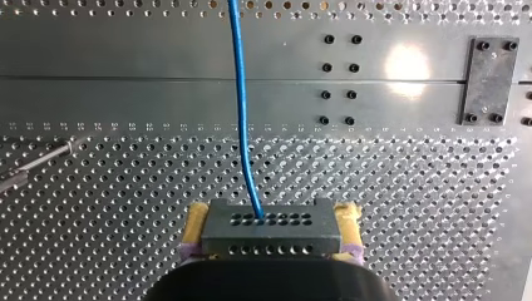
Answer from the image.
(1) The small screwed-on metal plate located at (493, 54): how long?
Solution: Maybe 97 millimeters.
